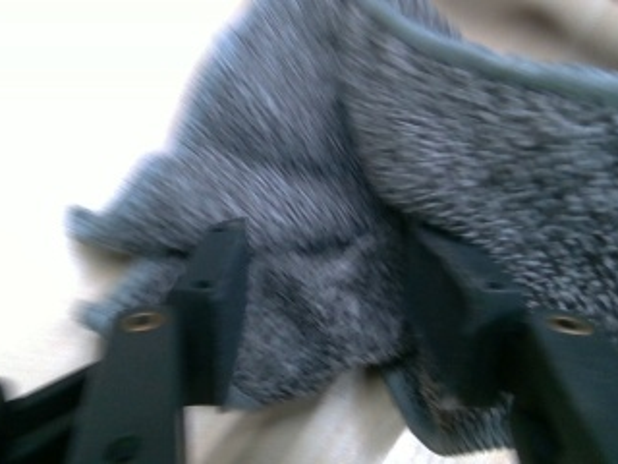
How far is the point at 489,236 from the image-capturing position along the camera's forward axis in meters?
0.09

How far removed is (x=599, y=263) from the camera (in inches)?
3.39

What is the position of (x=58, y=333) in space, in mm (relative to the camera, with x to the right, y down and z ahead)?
(-68, 28, 110)

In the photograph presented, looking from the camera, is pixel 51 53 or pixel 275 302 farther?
pixel 51 53

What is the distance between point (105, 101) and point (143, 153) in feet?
0.09

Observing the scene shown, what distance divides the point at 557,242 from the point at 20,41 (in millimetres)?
188

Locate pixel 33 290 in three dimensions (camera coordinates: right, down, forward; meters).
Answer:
(-0.077, 0.017, 0.113)

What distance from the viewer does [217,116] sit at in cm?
13.3

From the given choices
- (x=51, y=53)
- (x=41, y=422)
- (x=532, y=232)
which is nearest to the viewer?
(x=41, y=422)

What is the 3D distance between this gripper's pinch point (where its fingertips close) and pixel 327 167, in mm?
28

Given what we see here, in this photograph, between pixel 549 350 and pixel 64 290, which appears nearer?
pixel 549 350

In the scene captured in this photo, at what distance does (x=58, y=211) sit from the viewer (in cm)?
12.5

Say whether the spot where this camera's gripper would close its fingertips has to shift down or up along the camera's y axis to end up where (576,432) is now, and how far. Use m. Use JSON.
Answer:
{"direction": "down", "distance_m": 0.018}

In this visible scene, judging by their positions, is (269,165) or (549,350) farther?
(269,165)

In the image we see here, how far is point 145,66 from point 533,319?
160mm

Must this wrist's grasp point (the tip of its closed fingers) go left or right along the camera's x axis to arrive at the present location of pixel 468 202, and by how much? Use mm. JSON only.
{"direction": "right", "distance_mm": 29}

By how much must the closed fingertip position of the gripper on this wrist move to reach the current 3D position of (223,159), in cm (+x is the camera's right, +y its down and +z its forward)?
(-3.1, -2.8, 1.2)

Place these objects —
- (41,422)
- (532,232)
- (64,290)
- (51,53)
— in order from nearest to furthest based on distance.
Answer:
(41,422) < (532,232) < (64,290) < (51,53)

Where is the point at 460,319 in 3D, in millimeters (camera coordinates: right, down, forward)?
(26, 15, 74)

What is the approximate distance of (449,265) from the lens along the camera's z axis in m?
0.08

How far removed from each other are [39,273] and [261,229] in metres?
0.07

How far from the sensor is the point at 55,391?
0.06m

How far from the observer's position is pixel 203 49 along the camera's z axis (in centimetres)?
17.8

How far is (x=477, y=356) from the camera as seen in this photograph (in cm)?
7.2

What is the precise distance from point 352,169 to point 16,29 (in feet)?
0.46

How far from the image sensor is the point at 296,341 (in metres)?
0.10

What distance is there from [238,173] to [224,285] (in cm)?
5.3
